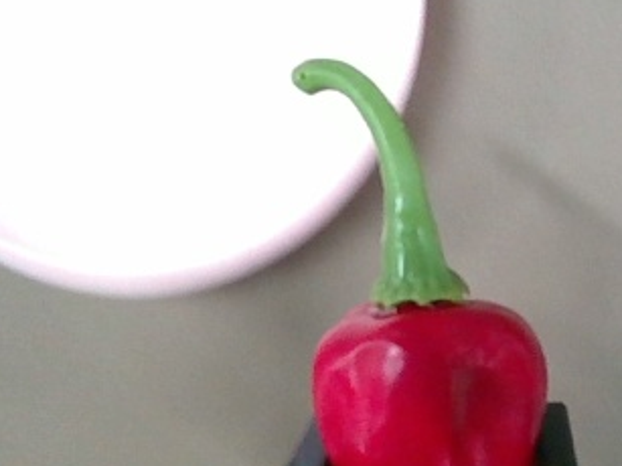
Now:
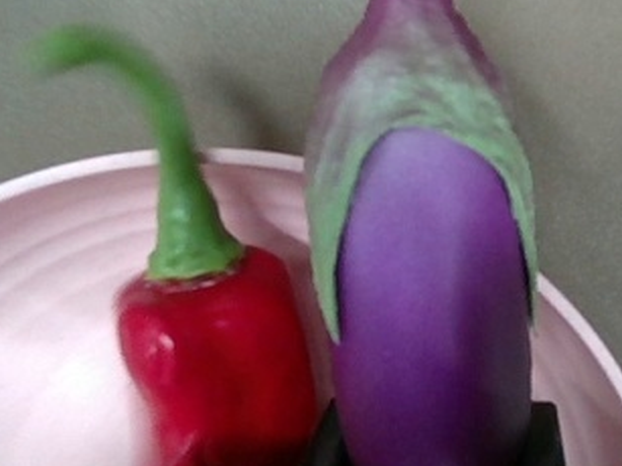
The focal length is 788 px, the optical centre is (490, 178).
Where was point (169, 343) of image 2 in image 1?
moved
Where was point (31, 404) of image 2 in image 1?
out of view
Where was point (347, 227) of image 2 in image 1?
out of view
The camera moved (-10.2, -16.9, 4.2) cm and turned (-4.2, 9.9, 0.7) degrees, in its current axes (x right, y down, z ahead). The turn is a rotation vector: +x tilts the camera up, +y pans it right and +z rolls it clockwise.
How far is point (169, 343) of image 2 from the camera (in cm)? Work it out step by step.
Same point in image 1: it moved, so can't triangulate
Estimated depth ≈ 14.6 cm
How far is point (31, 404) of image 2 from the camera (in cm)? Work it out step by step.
Same point in image 1: out of view, so can't triangulate
Estimated depth ≈ 17.2 cm
